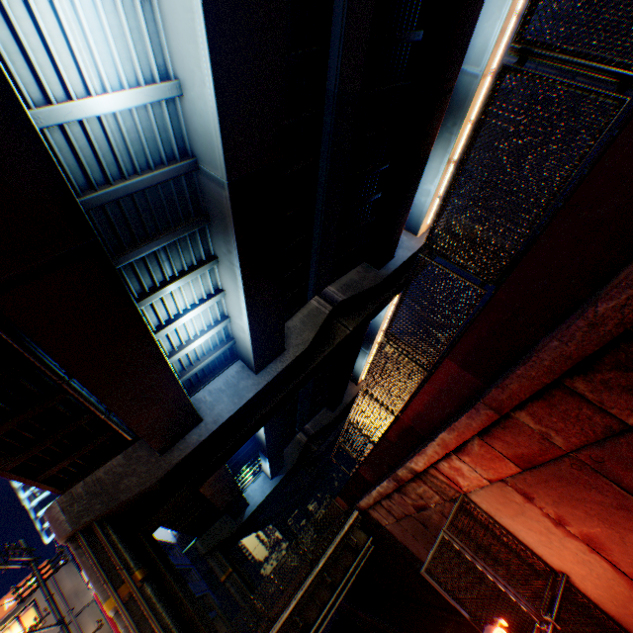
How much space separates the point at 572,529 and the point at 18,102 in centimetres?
1184

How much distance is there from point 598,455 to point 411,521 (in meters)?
9.00

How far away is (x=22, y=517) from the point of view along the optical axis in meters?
44.0

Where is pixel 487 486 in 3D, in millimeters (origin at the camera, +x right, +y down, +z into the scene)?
(3879, 3856, 7195)

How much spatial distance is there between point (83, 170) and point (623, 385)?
10374 mm

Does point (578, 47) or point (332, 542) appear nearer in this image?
point (332, 542)

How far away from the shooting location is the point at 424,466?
27.0 ft

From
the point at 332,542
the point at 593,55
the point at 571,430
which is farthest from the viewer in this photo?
the point at 332,542

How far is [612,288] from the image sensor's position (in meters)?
3.29

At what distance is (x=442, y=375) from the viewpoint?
6.35 metres

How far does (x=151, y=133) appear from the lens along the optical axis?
7.70m

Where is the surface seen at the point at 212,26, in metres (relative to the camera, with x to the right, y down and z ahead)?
(-1.96, -5.45, 5.94)

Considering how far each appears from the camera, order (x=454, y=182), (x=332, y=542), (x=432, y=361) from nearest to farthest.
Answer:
(x=454, y=182) < (x=432, y=361) < (x=332, y=542)

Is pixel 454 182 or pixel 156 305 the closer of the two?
pixel 454 182

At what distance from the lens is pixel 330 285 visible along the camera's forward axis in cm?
2081

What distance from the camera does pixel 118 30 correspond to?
620 cm

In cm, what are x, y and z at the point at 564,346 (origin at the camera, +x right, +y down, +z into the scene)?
(311, 38, 397)

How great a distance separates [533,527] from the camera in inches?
271

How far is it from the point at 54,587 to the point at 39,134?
2734 cm

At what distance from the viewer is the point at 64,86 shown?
6.05m

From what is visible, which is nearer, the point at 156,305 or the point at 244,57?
the point at 244,57

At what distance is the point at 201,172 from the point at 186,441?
11.3 metres

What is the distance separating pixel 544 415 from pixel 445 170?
20132 millimetres
